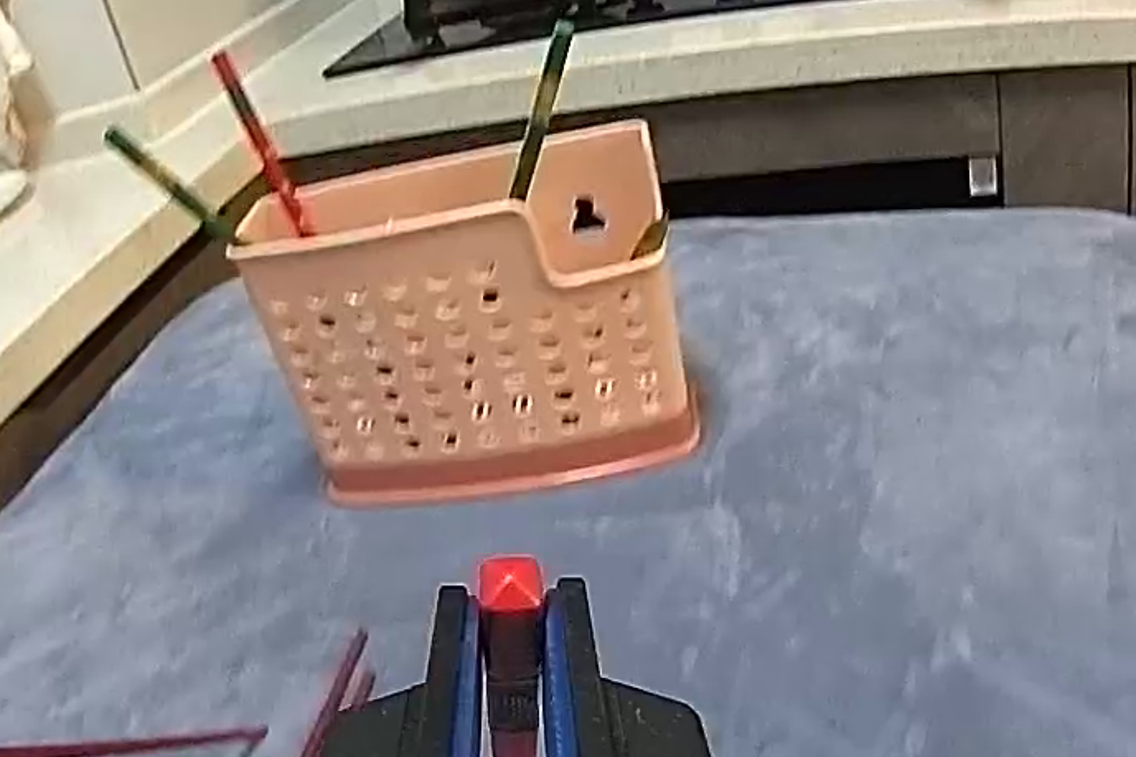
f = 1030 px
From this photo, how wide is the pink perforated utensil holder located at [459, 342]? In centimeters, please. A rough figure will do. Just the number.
18
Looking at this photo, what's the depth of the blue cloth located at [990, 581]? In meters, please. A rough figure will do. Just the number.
0.36
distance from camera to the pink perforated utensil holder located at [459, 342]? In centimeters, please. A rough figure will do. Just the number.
44
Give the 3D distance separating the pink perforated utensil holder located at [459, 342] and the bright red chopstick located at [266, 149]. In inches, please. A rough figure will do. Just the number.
5
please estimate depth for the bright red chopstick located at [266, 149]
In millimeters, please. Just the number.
465
